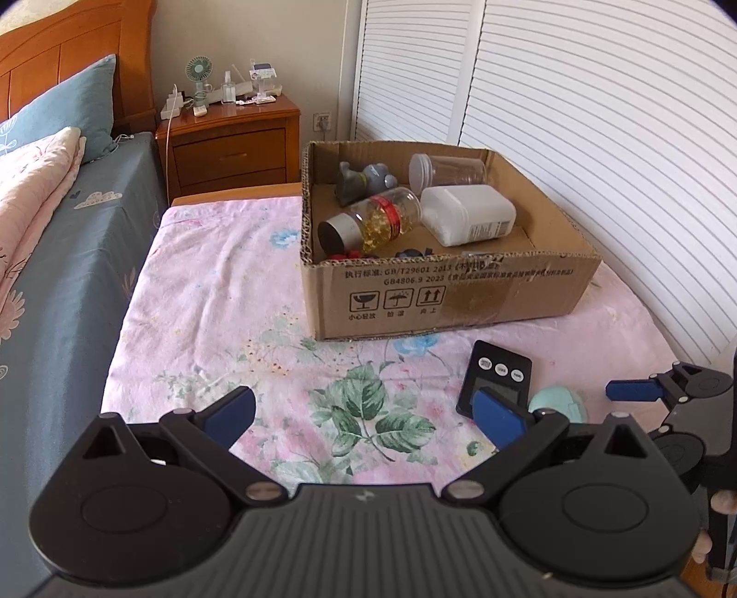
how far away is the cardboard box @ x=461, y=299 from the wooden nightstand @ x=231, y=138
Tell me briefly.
roughly 39.1 in
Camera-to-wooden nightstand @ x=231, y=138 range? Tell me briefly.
That's 36.5 in.
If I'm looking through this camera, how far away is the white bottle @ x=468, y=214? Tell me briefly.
Roughly 11.9 in.
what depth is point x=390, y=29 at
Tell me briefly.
About 35.5 in from the camera.
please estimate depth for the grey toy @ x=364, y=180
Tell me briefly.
14.2 in or so.
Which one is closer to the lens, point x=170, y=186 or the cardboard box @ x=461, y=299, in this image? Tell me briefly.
Pretty sure it's the cardboard box @ x=461, y=299.
